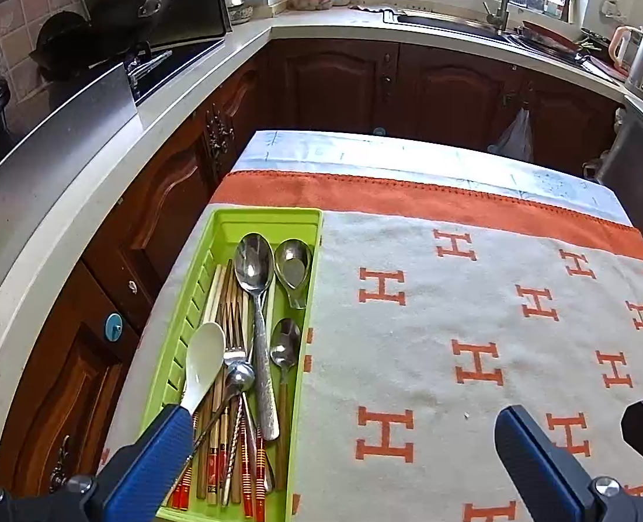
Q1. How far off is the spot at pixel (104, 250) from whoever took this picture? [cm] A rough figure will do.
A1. Roughly 39cm from the viewpoint.

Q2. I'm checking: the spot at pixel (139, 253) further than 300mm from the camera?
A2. yes

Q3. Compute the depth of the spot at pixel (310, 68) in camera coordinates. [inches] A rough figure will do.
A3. Roughly 36in.

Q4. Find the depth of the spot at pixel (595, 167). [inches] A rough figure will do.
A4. 37in, roughly.

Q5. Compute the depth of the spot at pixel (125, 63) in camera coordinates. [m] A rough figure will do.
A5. Around 0.62m.

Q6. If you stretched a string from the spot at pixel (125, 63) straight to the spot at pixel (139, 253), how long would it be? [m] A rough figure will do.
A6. Roughly 0.48m in a straight line.

